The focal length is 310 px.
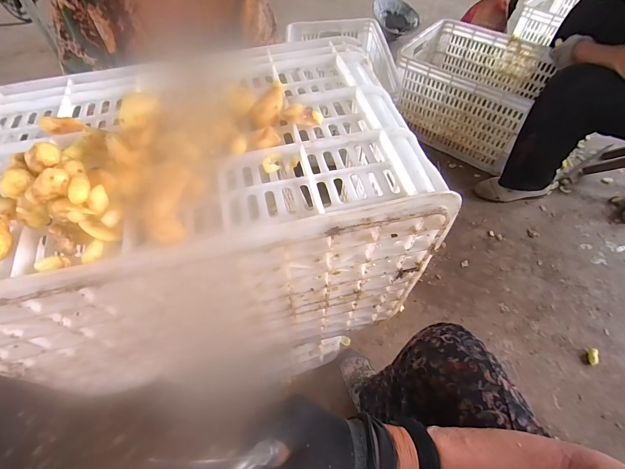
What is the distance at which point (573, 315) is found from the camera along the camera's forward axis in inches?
32.92

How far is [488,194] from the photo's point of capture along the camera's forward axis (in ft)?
3.338

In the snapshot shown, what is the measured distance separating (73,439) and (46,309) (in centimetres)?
66.0

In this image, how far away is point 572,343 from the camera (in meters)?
0.798

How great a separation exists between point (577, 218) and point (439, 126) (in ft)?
1.629

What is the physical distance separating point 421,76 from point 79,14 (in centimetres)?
91.9

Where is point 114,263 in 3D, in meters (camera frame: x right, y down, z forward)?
(-0.155, 0.023, 0.239)

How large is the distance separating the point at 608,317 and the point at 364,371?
659 mm

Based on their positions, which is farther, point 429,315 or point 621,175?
point 621,175

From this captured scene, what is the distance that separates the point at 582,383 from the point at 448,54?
112.0 centimetres

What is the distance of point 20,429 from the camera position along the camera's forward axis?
683 mm

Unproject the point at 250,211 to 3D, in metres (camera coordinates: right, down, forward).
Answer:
(-0.055, -0.020, 0.274)

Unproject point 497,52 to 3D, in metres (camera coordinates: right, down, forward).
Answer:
(0.625, -0.617, 1.103)

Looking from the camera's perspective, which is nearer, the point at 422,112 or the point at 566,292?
the point at 566,292

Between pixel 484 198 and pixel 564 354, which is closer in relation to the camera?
pixel 564 354

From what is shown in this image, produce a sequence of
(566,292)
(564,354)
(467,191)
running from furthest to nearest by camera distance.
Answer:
(467,191), (566,292), (564,354)

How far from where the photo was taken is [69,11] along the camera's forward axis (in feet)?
1.704

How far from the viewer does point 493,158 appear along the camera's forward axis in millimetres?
1047

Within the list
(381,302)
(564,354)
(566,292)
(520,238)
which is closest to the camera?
(381,302)

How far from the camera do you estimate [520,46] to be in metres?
1.059

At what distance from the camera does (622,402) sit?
2.434 feet

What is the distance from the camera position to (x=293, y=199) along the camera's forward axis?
0.919 ft

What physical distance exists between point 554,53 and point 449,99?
0.266 meters
